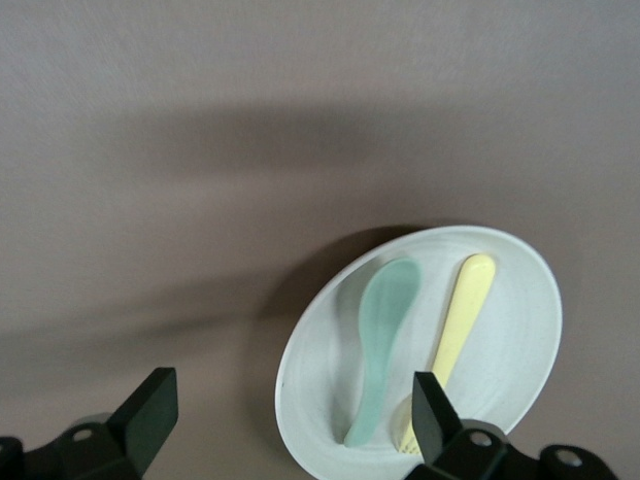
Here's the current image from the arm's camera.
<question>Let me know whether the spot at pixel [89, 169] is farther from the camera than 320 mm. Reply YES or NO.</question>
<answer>NO.</answer>
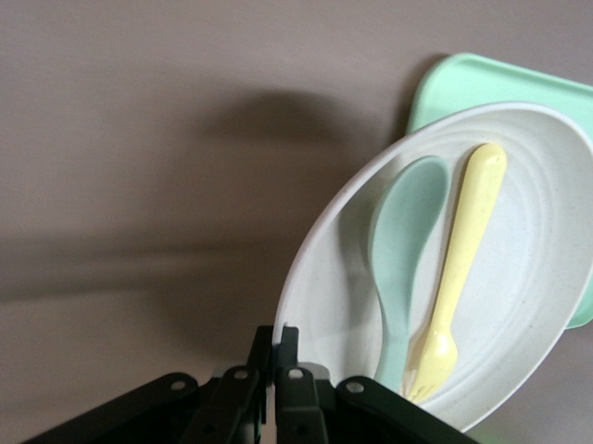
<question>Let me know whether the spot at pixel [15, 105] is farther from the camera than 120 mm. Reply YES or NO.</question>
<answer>YES.</answer>
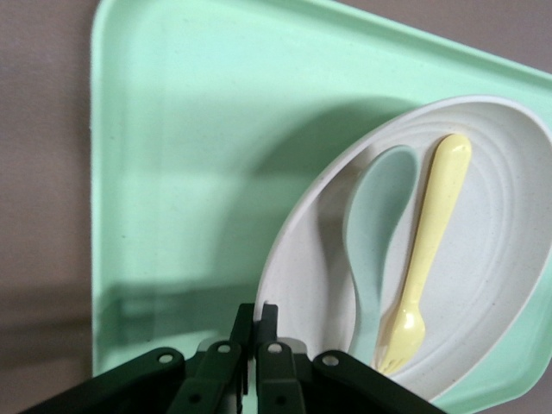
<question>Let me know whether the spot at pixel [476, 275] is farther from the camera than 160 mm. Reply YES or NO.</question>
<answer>YES.</answer>
